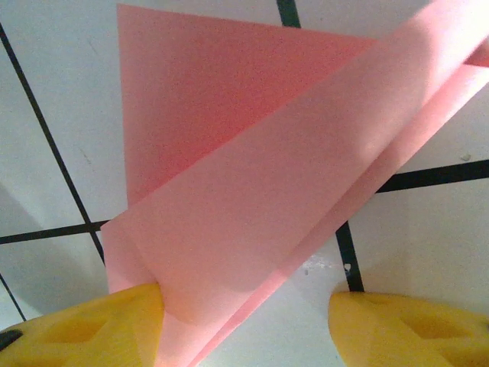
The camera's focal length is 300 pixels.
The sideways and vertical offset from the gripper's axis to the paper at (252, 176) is 0 mm right and 40 mm up.
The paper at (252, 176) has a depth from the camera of 79 mm.
